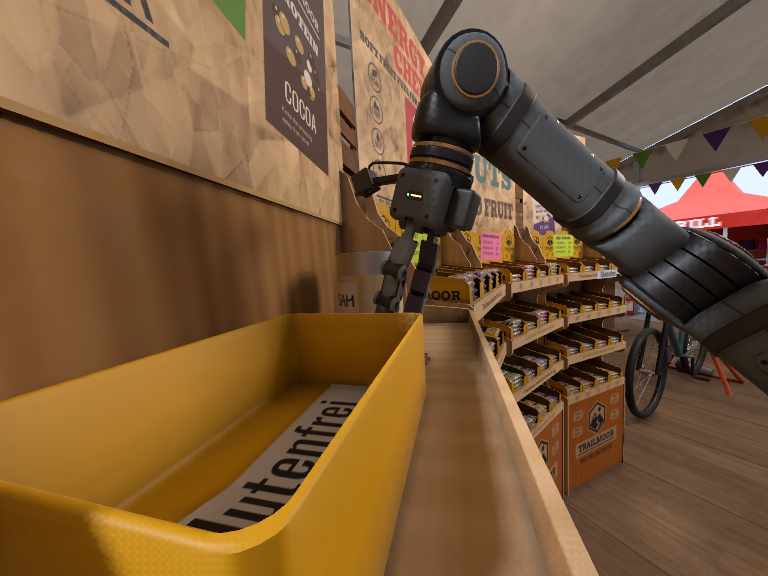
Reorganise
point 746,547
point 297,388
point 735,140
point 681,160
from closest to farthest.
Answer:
point 297,388, point 746,547, point 735,140, point 681,160

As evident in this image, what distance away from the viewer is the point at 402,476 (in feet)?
0.42

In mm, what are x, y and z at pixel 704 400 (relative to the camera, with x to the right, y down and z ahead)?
(2721, 955, 2340)

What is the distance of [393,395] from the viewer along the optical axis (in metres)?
0.12

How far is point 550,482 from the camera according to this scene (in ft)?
0.35

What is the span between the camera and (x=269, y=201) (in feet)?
1.07

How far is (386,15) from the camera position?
0.73 metres

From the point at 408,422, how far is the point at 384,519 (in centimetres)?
5.2

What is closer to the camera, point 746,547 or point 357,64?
point 357,64

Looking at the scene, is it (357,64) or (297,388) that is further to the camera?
(357,64)

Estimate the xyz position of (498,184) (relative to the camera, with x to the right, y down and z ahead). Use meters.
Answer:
(0.582, -0.526, 1.401)

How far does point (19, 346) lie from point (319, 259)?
13.16 inches

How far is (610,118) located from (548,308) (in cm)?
488.2

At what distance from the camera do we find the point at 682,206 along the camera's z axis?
30.165ft

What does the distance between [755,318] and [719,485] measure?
220.0 cm

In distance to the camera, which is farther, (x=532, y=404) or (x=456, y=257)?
(x=532, y=404)

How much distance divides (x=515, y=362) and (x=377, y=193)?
1.06m

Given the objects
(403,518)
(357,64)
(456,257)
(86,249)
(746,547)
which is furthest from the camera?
(746,547)

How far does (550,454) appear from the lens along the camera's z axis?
132.6cm

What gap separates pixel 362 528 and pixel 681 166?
7.89 metres

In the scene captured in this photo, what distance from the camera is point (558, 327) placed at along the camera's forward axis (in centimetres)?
133.2

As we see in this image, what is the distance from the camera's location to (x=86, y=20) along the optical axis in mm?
161

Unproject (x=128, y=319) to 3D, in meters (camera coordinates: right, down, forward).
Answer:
(-0.169, 0.021, 0.183)
